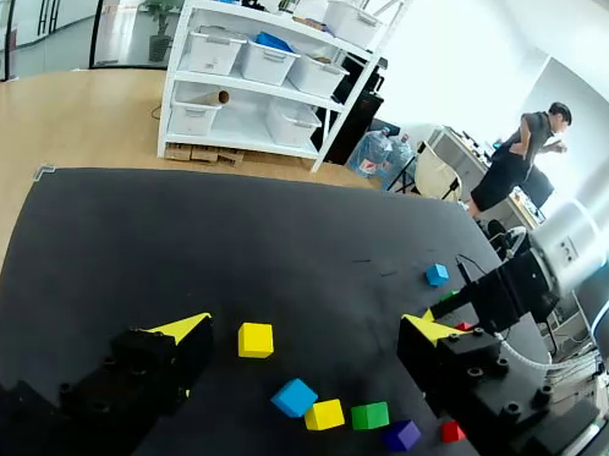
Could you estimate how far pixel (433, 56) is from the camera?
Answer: roughly 2007mm
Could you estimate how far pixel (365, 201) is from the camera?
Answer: roughly 540mm
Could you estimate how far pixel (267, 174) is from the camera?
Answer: roughly 1711mm
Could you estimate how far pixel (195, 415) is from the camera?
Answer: roughly 181mm
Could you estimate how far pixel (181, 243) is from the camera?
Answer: roughly 299mm
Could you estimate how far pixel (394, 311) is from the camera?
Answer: roughly 370mm
